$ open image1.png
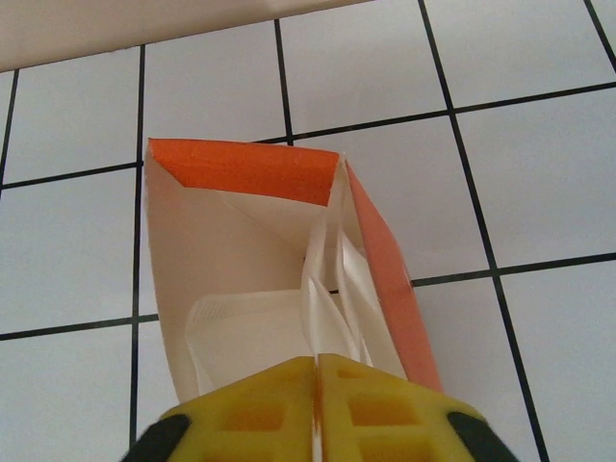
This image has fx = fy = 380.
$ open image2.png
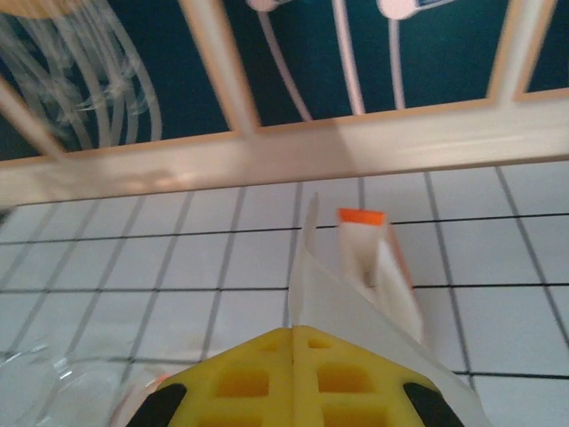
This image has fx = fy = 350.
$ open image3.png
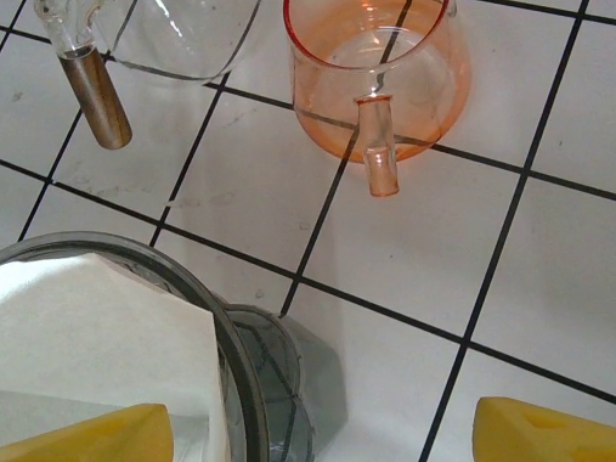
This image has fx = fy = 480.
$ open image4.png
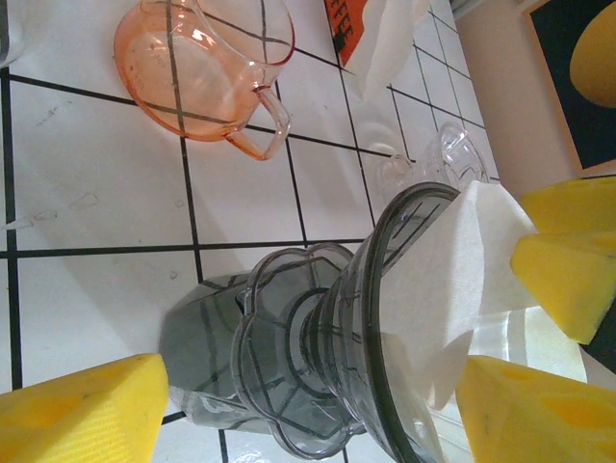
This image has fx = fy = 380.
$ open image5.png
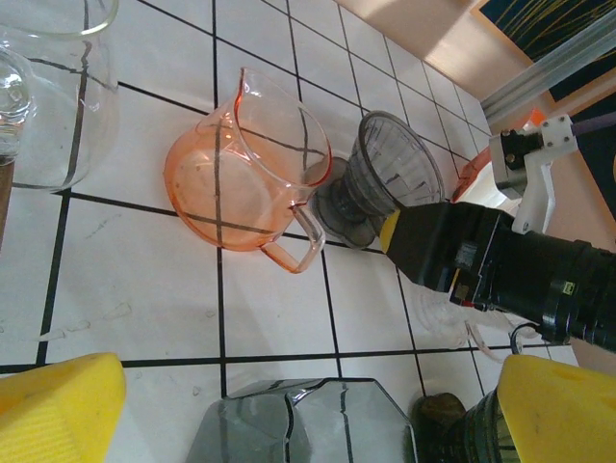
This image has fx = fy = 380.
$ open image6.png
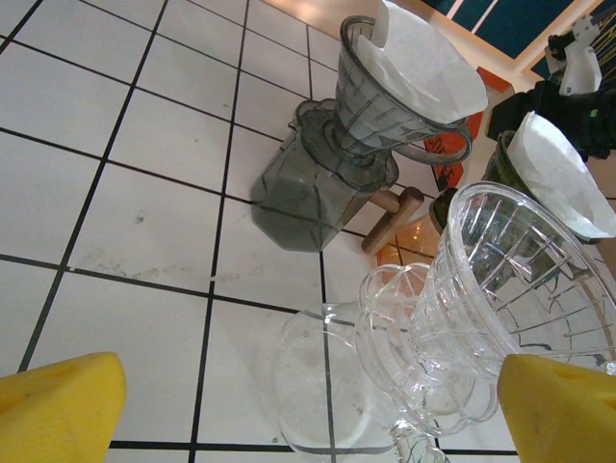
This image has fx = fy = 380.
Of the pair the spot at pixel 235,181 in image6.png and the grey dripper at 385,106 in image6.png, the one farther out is the spot at pixel 235,181 in image6.png.
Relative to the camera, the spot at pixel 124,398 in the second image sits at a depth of 419 millimetres.
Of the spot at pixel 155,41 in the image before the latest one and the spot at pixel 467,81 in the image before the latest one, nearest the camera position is the spot at pixel 155,41 in the image before the latest one.
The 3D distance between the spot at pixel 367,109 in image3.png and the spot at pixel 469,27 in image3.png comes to 123 millimetres.
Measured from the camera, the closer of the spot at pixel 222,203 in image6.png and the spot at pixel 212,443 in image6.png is the spot at pixel 212,443 in image6.png.
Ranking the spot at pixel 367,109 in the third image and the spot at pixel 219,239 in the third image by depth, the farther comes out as the spot at pixel 219,239 in the third image.
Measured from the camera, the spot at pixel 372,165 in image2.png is 555 millimetres away.
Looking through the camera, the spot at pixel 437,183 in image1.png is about 217 millimetres away.
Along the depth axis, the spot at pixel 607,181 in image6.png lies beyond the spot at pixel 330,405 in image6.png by 482 millimetres.
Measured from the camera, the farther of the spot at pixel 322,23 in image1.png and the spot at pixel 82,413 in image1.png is the spot at pixel 322,23 in image1.png.
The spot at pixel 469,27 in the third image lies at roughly 294 millimetres from the camera.
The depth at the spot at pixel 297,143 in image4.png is 349 millimetres.
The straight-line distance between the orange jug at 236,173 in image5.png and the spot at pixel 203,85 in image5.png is 89 millimetres.
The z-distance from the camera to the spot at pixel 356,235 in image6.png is 401 millimetres.
